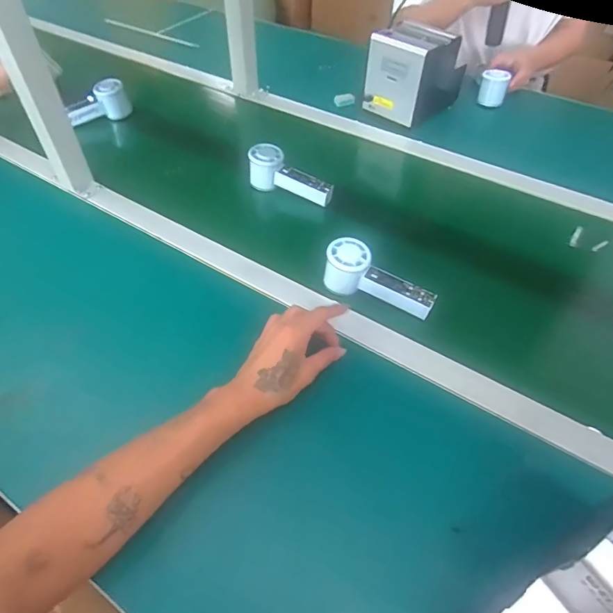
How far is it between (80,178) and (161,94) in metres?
0.84

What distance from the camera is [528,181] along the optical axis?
788 mm

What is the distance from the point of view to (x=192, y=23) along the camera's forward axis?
1.29 meters

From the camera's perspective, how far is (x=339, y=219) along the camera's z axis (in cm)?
110.5

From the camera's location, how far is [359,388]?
527mm

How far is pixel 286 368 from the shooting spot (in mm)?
459

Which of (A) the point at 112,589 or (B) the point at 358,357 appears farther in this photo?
(B) the point at 358,357

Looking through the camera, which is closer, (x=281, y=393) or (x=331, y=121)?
(x=281, y=393)

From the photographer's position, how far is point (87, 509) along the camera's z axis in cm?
35.4

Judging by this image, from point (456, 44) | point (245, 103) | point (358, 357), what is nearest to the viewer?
point (358, 357)

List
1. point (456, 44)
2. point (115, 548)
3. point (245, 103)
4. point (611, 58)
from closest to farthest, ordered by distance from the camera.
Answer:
point (115, 548) → point (456, 44) → point (245, 103) → point (611, 58)

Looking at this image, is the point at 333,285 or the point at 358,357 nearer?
the point at 358,357

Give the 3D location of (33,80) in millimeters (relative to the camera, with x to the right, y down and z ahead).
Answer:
(-388, -320, 623)

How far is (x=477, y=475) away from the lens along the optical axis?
0.47 metres

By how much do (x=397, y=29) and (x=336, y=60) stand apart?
0.26 metres

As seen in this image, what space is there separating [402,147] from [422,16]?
13.30 inches

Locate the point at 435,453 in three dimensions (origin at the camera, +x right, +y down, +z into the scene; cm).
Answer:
(14.5, 16.5, 49.5)

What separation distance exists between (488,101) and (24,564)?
104.8cm

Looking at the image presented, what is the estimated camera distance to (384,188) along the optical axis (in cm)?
102.4

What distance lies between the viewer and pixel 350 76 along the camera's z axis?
107.9cm

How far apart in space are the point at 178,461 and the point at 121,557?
0.320 feet

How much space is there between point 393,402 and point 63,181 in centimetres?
63.4

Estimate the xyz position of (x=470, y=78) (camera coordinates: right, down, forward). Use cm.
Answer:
(37.4, -51.9, 99.9)
